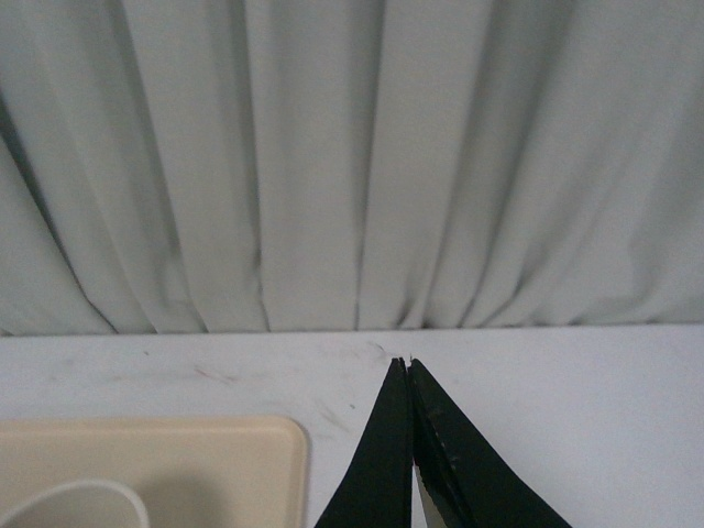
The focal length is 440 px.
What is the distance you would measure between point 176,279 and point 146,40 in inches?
8.79

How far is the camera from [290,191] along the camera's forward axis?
0.367 meters

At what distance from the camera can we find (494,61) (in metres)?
0.324

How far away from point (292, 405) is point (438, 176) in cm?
24.9

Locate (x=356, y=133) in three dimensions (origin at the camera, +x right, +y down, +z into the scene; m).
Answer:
(0.003, -0.107, 0.344)

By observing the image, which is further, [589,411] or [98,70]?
[589,411]

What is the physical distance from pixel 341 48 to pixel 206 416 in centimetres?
33.1

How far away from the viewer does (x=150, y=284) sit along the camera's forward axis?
43.0 cm

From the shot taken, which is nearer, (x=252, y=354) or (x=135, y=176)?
(x=135, y=176)

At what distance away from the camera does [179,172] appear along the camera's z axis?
351mm

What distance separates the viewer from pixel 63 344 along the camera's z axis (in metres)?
0.480

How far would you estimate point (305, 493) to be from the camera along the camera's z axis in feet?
1.139

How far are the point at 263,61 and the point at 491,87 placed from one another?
17.2cm

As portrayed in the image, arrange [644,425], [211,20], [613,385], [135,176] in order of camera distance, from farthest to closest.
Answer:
[613,385]
[644,425]
[135,176]
[211,20]

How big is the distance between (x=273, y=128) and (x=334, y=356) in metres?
0.247

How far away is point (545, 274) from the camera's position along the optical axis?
433 millimetres

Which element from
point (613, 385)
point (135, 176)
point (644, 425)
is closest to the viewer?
point (135, 176)

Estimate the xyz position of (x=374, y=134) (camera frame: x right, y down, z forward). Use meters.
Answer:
(0.017, -0.104, 0.338)

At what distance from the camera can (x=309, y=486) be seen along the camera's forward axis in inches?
13.83

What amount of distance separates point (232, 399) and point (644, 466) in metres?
0.369

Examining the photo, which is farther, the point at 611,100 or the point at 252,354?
the point at 252,354

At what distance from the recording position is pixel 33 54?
0.306 meters

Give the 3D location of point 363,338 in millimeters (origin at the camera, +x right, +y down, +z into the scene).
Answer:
(12, 77, 492)
